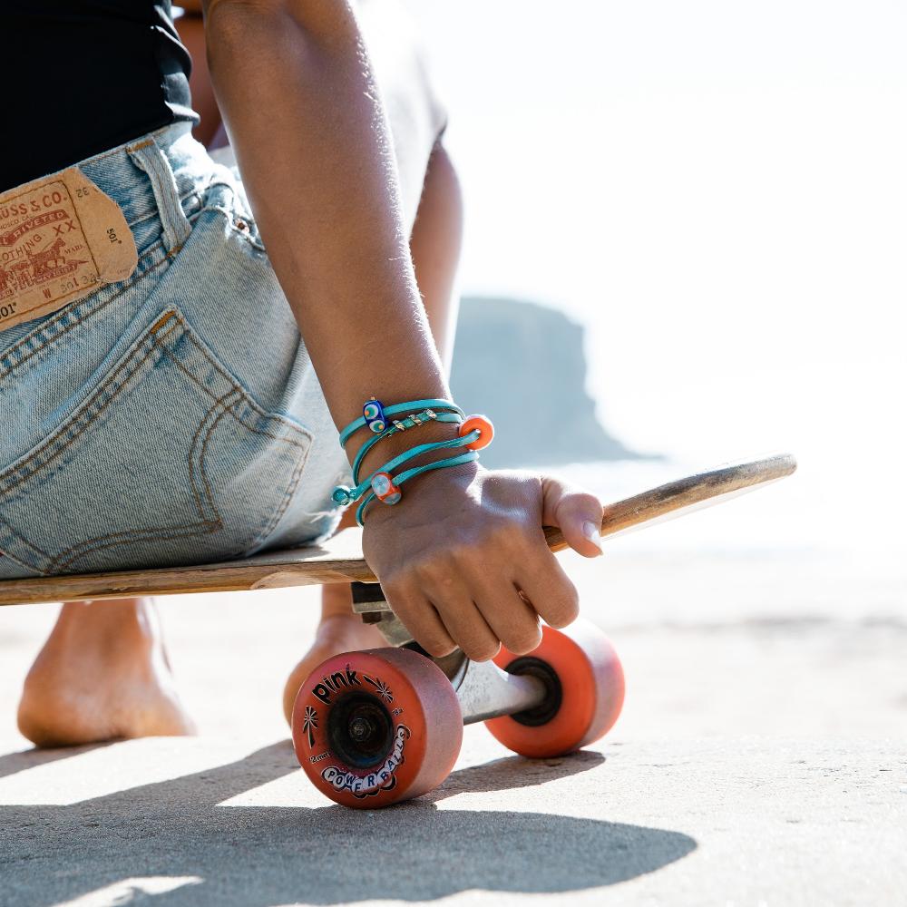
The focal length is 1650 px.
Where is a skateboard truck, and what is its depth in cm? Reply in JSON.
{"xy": [464, 673], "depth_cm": 79.9}
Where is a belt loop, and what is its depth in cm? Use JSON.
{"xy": [163, 191], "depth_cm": 75.3}
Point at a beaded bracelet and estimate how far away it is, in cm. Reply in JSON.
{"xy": [394, 483], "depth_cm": 68.1}
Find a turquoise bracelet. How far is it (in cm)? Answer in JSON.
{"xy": [394, 463], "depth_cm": 68.5}
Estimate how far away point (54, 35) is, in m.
0.757
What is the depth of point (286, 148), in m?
0.721
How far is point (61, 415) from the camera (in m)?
0.735
